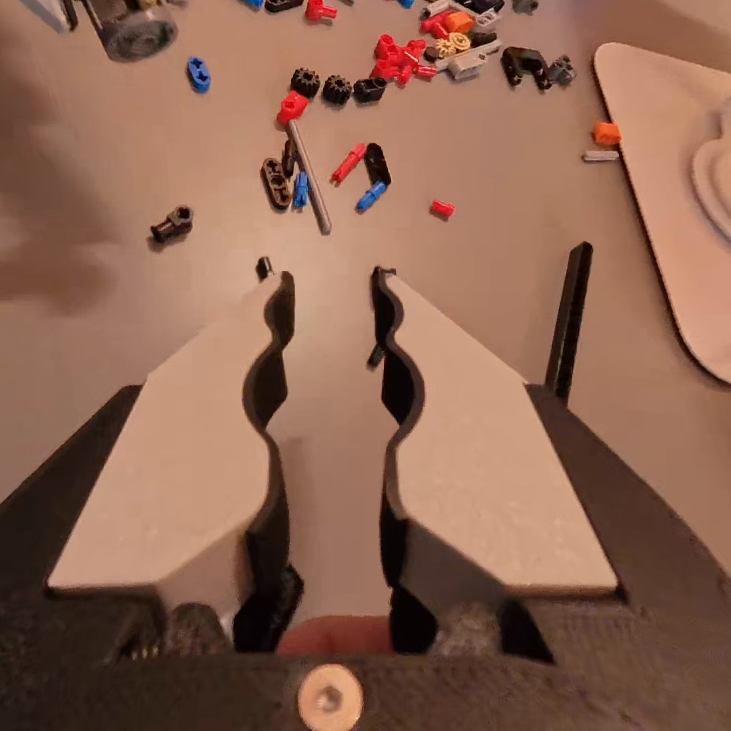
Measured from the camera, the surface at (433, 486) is 7.7 centimetres away.
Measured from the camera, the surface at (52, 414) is 16.2 centimetres away.
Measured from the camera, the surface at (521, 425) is 8.8 centimetres away.
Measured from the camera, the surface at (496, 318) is 23.5 centimetres away.
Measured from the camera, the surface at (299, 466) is 18.5 centimetres away.
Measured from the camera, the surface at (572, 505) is 7.6 centimetres away.
